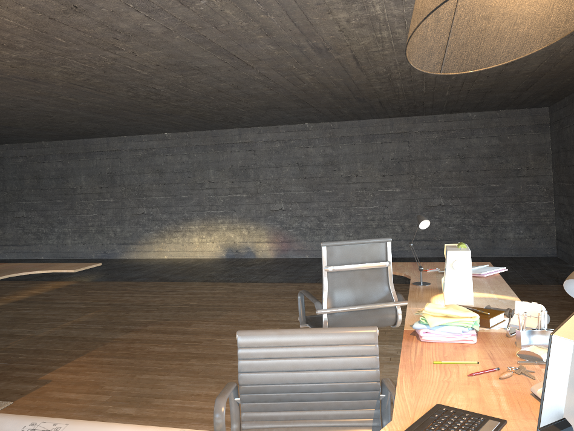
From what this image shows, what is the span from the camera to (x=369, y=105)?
8042 millimetres

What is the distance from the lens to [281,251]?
416 inches

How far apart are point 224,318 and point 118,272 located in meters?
4.62

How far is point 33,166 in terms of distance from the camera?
1187cm

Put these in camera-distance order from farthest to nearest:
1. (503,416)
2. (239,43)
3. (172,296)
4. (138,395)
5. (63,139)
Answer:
(63,139), (172,296), (239,43), (138,395), (503,416)

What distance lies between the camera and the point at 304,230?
34.2 ft

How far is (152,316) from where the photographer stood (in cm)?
582

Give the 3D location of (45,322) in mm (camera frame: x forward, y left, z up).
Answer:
(5738, 2541, -1123)

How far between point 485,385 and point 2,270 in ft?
13.5

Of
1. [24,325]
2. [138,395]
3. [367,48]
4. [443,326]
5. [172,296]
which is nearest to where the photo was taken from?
[443,326]

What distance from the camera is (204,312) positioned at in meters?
5.94

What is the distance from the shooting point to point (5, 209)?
12114 millimetres

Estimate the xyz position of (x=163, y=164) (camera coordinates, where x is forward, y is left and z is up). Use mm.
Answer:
(11077, 2574, 1067)

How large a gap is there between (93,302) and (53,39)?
368 cm

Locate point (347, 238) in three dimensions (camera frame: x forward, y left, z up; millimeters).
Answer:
(10224, -1149, -423)

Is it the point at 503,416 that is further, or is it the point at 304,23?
the point at 304,23

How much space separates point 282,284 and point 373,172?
3.58 meters

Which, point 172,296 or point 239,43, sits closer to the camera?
point 239,43

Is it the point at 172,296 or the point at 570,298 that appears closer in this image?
the point at 570,298

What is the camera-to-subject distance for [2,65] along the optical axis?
15.3ft

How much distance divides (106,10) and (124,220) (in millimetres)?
8494

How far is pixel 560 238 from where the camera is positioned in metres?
9.02

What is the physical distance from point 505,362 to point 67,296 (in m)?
6.45
